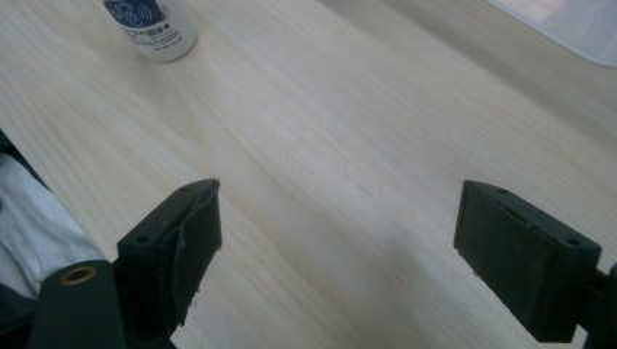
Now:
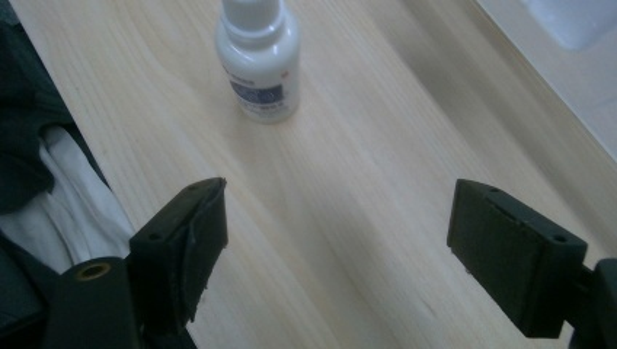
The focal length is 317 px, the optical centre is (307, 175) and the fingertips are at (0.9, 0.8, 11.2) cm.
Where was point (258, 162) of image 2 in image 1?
[166, 97]
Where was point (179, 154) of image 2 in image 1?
[88, 108]
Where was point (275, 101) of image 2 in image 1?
[157, 20]
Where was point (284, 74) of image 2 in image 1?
out of view
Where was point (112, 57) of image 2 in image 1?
[13, 41]
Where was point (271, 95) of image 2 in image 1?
[145, 8]
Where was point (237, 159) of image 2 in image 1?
[146, 99]
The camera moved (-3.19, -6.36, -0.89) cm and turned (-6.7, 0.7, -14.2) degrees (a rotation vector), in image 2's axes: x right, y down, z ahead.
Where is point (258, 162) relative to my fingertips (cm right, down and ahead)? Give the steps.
Match in image 1: (166, 97)
Lens distortion: small
Corrected for the turn = (166, 97) rotated by (6.7, -0.7, 14.2) degrees = (184, 21)
Disparity in y = 21 - 162 = -141 px
Pixels from centre = 21 - 175 = -154 px
Depth = (focal length * move down - pixels from centre * move ahead) / disparity = (317 * (-6.36) - (-154) * (-0.89)) / (-141) = (-2016.12 - 137.06) / (-141) = -2153.18 / (-141) = 15.3 cm
Right of the camera = (x - centre x) * depth / focal length = (258 - 307) * 15.3 / 317 = -2.4 cm
Down from the camera = (y - centre y) * depth / focal length = (162 - 175) * 15.3 / 317 = -0.6 cm
Offset = (right, down, depth) - fingertips = (-2.4, -0.6, 15.3) - (0.9, 0.8, 11.2) = (-3.3, -1.4, 4.1) cm
Would closing now pinch that exact spot? no
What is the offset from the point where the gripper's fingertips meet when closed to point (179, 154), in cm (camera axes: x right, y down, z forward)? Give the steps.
Match in image 1: (88, 108)
Lens distortion: small
Corrected for the turn = (88, 108) rotated by (6.7, -0.7, 14.2) degrees = (102, 12)
Disparity in y = 12 - 154 = -142 px
Pixels from centre = 12 - 175 = -163 px
Depth = (focal length * move down - pixels from centre * move ahead) / disparity = (317 * (-6.36) - (-163) * (-0.89)) / (-142) = (-2016.12 - 145.07) / (-142) = -2161.19 / (-142) = 15.2 cm
Right of the camera = (x - centre x) * depth / focal length = (179 - 307) * 15.2 / 317 = -6.1 cm
Down from the camera = (y - centre y) * depth / focal length = (154 - 175) * 15.2 / 317 = -1.0 cm
Offset = (right, down, depth) - fingertips = (-6.1, -1.0, 15.2) - (0.9, 0.8, 11.2) = (-7.0, -1.8, 4.0) cm
Would closing now pinch that exact spot? no
